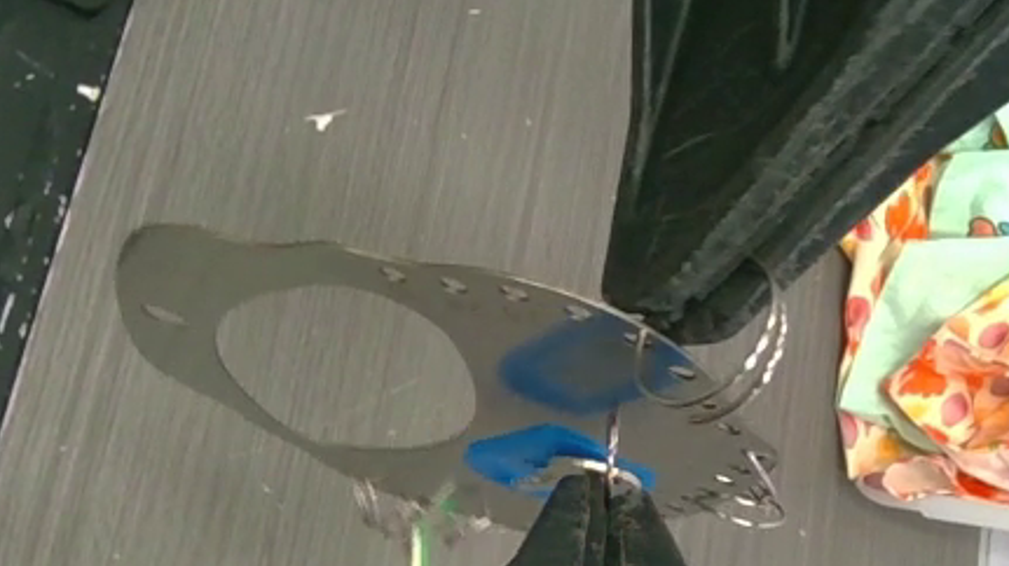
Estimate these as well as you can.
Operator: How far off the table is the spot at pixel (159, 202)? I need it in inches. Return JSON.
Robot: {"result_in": 0.0}
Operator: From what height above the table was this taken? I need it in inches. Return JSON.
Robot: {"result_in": 19.7}
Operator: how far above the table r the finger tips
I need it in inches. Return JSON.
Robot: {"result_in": 14.9}
